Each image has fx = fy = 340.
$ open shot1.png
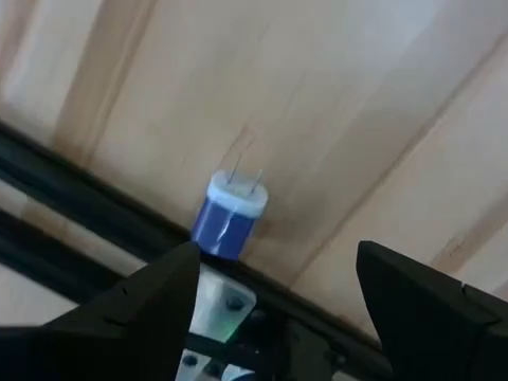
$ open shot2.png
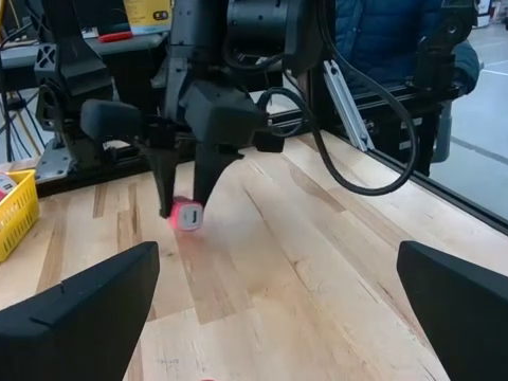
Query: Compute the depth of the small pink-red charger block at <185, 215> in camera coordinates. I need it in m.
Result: 0.335 m
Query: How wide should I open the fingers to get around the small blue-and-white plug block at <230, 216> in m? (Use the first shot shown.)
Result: 0.028 m
